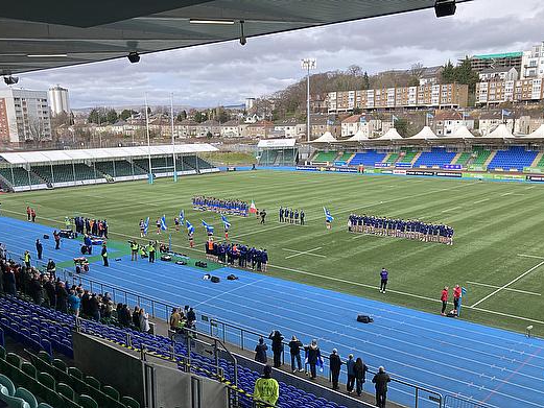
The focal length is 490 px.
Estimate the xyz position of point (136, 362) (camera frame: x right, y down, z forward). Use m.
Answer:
(-2.01, 2.35, 7.29)

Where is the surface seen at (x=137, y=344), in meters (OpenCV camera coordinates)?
(-3.06, 3.20, 11.18)

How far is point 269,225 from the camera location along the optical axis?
32.3 metres

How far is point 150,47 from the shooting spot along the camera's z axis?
12.2m

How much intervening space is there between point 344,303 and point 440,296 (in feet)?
12.3

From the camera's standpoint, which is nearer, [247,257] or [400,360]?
[400,360]

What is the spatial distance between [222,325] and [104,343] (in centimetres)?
716

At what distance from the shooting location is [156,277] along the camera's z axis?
71.7 feet

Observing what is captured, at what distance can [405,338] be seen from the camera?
15256mm

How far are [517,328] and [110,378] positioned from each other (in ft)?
43.7

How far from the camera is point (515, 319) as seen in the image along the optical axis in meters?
16.5

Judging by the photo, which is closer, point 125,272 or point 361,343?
point 361,343

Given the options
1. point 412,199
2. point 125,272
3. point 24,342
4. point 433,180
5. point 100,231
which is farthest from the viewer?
point 433,180

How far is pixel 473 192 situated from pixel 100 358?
44.5 meters

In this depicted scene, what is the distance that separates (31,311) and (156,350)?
421 cm

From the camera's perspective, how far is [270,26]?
1016 centimetres

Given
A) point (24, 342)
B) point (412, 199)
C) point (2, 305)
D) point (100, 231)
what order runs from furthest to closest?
point (412, 199) → point (100, 231) → point (2, 305) → point (24, 342)

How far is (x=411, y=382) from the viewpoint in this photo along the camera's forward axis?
1266 centimetres

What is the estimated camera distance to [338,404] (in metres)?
10.9

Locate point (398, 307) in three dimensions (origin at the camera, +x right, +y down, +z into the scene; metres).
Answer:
(4.63, 3.79, 17.89)

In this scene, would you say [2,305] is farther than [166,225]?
No

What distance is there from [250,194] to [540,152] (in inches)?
1689

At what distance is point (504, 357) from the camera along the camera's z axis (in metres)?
13.9
